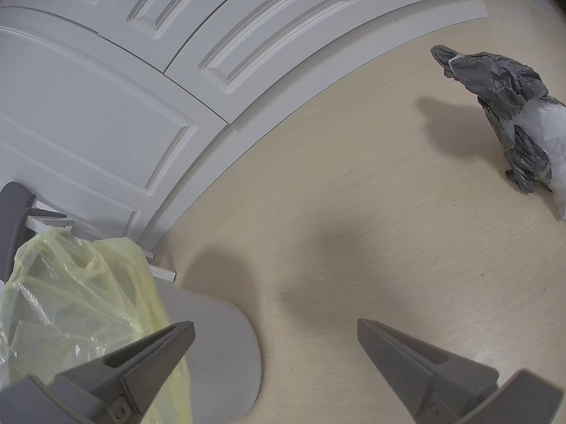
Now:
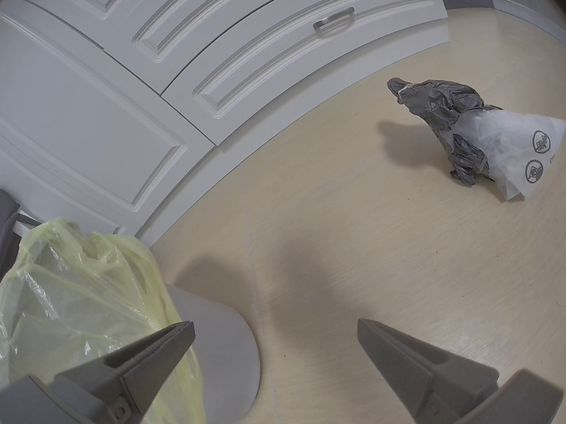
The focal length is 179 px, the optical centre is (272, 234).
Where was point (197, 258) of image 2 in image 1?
[210, 246]
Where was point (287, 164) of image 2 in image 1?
[307, 144]
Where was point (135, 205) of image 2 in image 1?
[148, 189]
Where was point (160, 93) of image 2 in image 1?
[163, 71]
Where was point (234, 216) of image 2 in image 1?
[248, 203]
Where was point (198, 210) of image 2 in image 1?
[213, 193]
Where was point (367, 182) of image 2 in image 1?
[404, 172]
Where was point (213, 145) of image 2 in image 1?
[225, 123]
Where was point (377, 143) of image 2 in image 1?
[417, 123]
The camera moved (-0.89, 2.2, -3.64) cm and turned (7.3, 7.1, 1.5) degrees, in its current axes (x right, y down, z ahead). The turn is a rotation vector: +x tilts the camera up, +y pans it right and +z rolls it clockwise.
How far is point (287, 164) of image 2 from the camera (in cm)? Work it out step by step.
Same point in image 1: (307, 144)
Lens distortion: too large to triangulate
Depth ≈ 34.5 cm
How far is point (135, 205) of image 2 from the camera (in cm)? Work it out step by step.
Same point in image 1: (148, 189)
Lens distortion: too large to triangulate
Depth ≈ 48.6 cm
